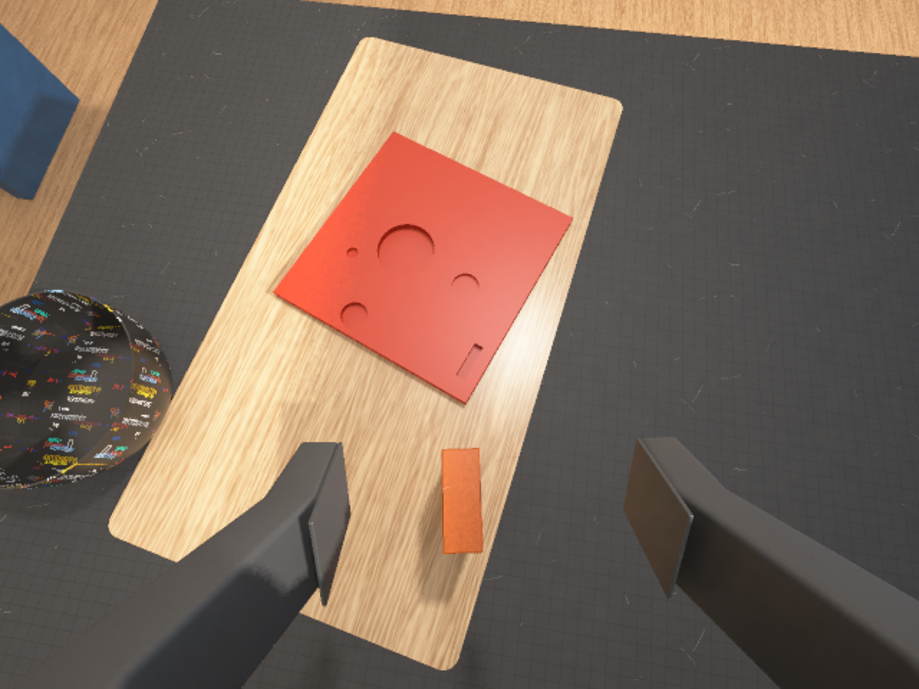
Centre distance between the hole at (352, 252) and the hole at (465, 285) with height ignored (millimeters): 107 mm
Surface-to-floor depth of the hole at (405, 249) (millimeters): 8 mm
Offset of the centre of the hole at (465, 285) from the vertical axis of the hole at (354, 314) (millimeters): 100 mm
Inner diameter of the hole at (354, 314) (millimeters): 24 mm
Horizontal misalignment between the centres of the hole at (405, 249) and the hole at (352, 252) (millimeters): 48 mm
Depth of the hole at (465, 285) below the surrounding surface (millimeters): 4 mm
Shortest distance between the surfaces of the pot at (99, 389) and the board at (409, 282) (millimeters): 99 mm
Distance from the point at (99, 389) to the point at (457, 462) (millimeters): 329 mm
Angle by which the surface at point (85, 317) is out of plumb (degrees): 16 deg
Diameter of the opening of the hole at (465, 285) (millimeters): 24 mm
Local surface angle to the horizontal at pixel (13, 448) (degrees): 71 deg
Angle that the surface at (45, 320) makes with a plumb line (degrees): 9 deg
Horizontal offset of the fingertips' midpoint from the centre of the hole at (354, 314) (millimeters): 167 mm
